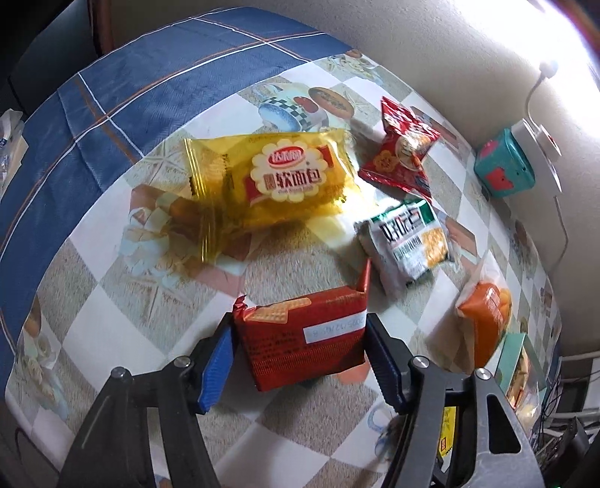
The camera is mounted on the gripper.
Could you figure out which of the surface at (170, 348) and the surface at (167, 160) is farther away?
surface at (167, 160)
Does the camera see the surface at (242, 357) from a shorter distance than the surface at (179, 94)? Reply YES or NO.
YES.
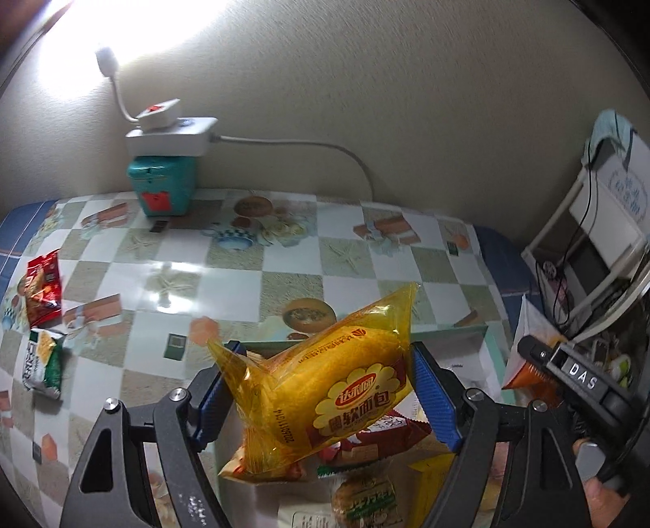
Could you figure out which of the surface at (369, 413) and the surface at (321, 155) is farther away?
surface at (321, 155)
Does the camera see the surface at (402, 450) from a shorter distance than the surface at (392, 275)? Reply YES or NO.
YES.
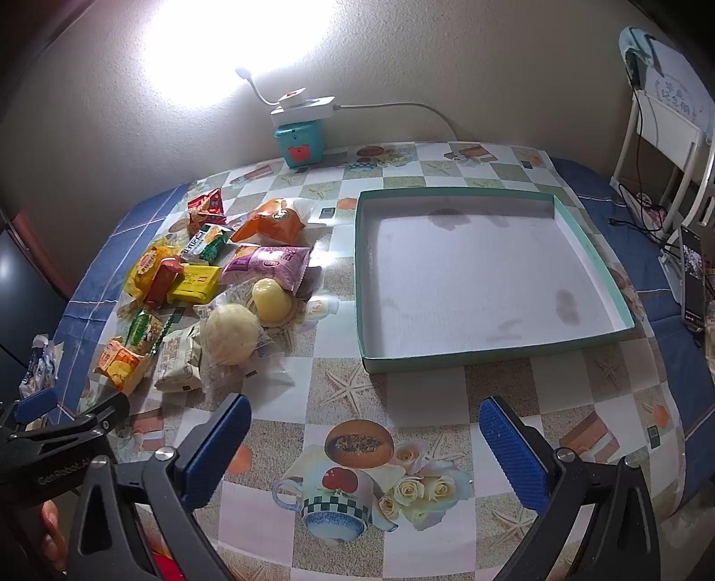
Could you figure out which of the surface at (595, 366) and the surface at (414, 93) is farther away?
surface at (414, 93)
Does the camera see the surface at (577, 261) from a shorter distance than the surface at (441, 398)? Reply YES or NO.
NO.
